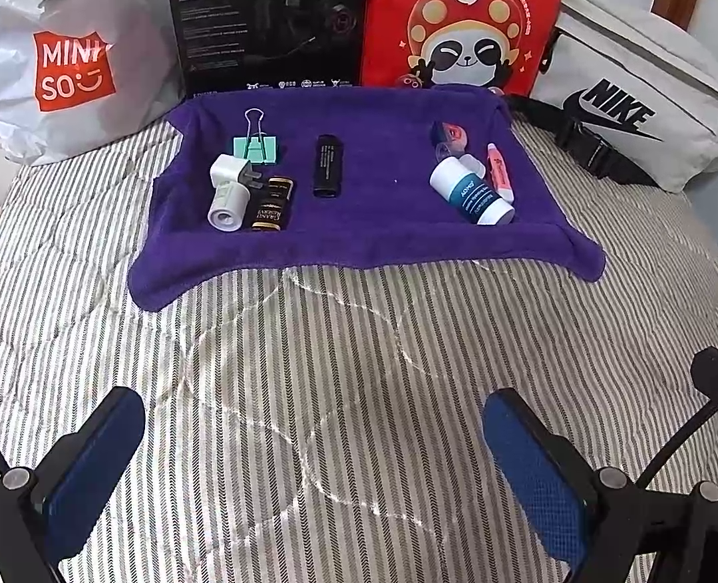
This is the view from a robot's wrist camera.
Question: Is the pink highlighter located at column 499, row 167 further back in the scene than the black-and-gold tube located at column 273, row 204? Reply YES or NO.
Answer: YES

Question: Work out how far the green binder clip located at column 255, row 142 is from the pink highlighter located at column 499, row 167. (Unit: inches) Answer in a sentence.
Answer: They're about 9.6 inches apart.

Question: between pixel column 492, row 486 and the black stick located at column 327, row 164 which is further from camera
Answer in a sentence.
Answer: The black stick located at column 327, row 164 lies farther out.

Question: Of pixel column 586, row 233 and the purple towel located at column 374, row 238, is the latter farther from the camera? Reply YES or NO.
Answer: NO

Question: Give the depth of the white plug adapter located at column 227, row 168 relative to the camera. (Unit: inches) Tell me briefly.
Answer: Around 12.9 inches.

